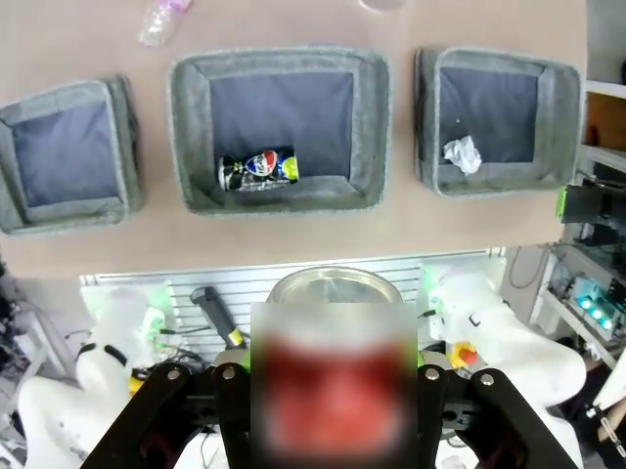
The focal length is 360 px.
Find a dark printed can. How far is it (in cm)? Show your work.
Location: (270, 170)
Opposite edges: (218, 177), (296, 165)
Size in the image = √((296 − 218)² + (177 − 165)²) = 79 px
Physical size ≈ 11.0 cm
Distance = focal length × physical size ÷ size in the image = 360 × 11.0 ÷ 79 = 50.1 cm
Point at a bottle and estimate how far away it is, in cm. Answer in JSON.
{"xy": [163, 14], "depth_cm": 37.5}
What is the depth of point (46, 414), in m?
0.40
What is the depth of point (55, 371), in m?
1.77
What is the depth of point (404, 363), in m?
0.10
